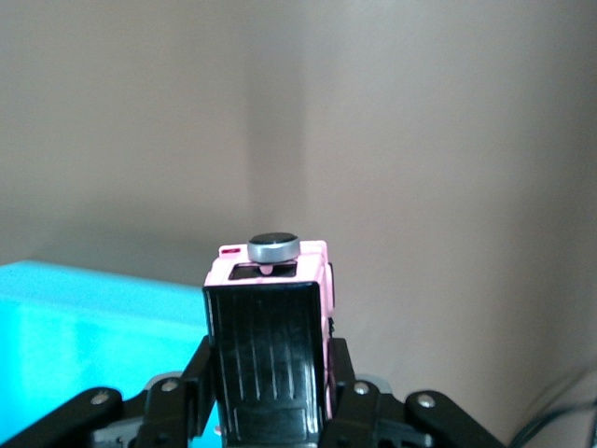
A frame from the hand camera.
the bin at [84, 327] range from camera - 37.1cm
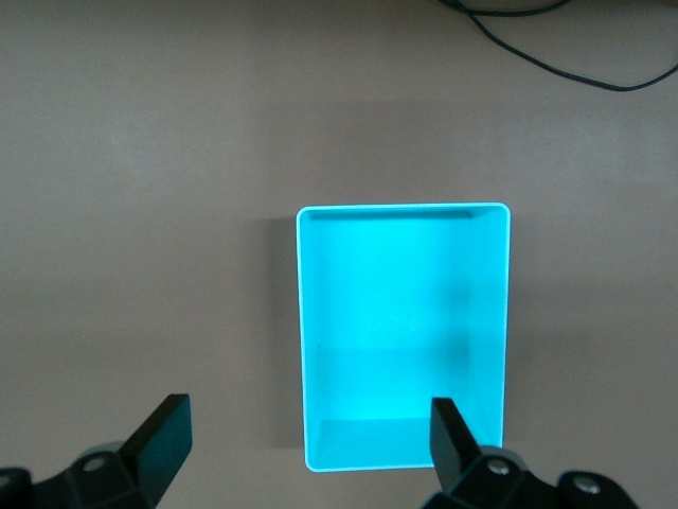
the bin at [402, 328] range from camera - 56.6cm
